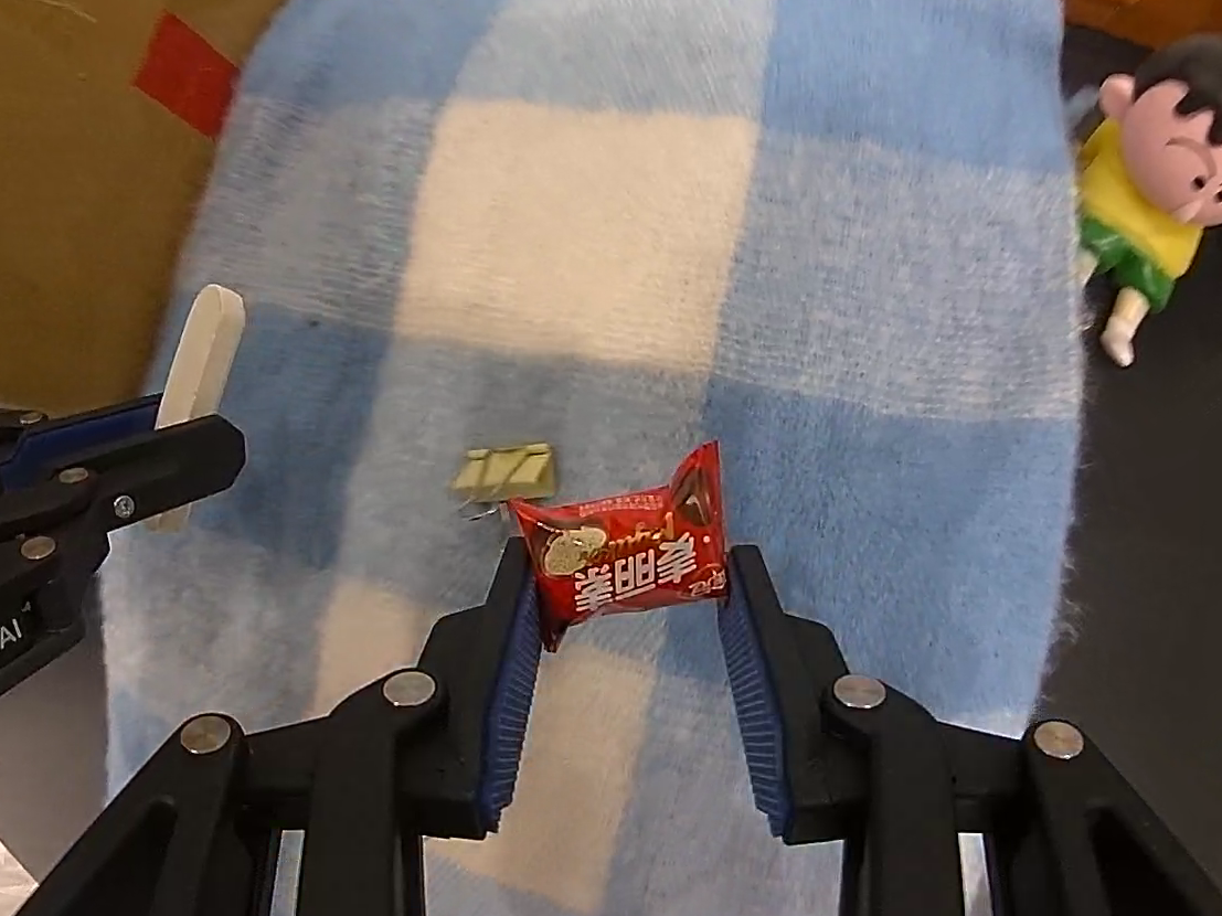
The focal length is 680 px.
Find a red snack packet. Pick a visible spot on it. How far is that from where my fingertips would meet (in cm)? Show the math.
Where the fingertips would meet: pixel (631, 576), depth ≈ 12.9 cm
Red snack packet: pixel (623, 563), depth ≈ 11.0 cm
Forward = object depth - fingertip depth = 11.0 - 12.9 = -1.9 cm
Right of the fingertips ≈ -0.2 cm
Down from the fingertips ≈ -0.8 cm
Total distance = sqrt(forward^2 + right^2 + down^2) = sqrt((-1.9)^2 + (-0.2)^2 + (-0.8)^2) = 2.1 cm
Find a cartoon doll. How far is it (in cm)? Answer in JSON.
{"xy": [1164, 176], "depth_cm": 17.8}
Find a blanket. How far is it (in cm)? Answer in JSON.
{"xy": [899, 308], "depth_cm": 22.5}
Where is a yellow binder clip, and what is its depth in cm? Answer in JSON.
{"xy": [506, 471], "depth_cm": 22.9}
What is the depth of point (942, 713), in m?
0.19
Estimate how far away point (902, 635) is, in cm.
19.8
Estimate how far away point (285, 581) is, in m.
0.24
